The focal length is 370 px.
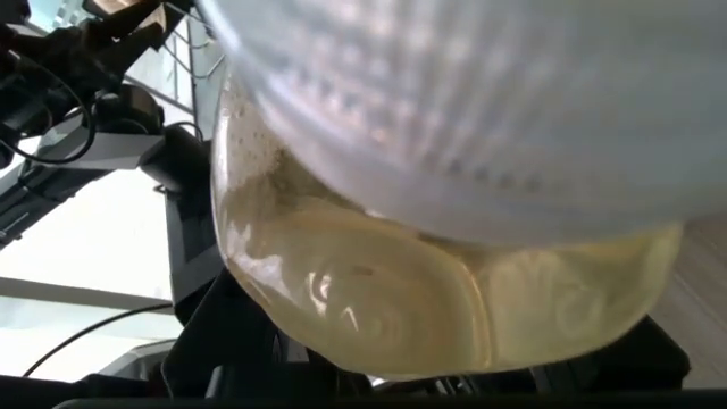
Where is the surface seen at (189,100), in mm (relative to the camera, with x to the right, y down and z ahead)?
(-1323, -787, 2834)

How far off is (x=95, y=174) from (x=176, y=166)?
0.102 meters

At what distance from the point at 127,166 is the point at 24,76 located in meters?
0.140

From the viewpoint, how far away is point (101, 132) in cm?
46.3

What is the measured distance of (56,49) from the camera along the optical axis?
417mm

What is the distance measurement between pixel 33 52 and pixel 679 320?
671 millimetres

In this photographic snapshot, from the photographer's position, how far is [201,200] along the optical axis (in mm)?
580

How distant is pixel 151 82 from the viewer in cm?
265.8

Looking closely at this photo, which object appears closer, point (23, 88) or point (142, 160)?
point (23, 88)

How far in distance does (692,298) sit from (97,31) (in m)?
0.648

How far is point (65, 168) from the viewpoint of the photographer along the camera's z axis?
1.536ft

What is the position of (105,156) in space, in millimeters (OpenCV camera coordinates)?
(-332, -61, 477)

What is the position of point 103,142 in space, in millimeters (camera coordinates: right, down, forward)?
(-328, -77, 469)

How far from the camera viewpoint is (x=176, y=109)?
271.8cm

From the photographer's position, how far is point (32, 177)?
1.509 feet

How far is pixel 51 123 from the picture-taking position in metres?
0.443

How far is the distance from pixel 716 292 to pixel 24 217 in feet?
2.375

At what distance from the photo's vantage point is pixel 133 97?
477 mm

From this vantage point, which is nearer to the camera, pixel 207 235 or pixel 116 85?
pixel 116 85

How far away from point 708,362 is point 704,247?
8.3 cm
